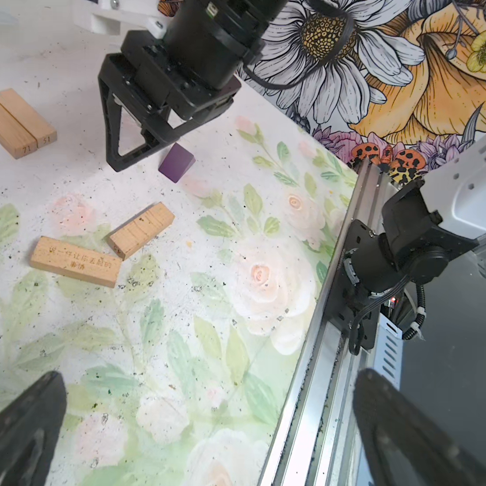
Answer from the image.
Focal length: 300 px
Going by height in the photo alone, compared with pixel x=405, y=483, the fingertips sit higher.
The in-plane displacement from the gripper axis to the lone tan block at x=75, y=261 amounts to 12.2 centimetres left and 6.7 centimetres down.
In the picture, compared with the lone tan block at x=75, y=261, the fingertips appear lower.
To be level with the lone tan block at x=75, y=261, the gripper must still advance 16.8 centimetres.
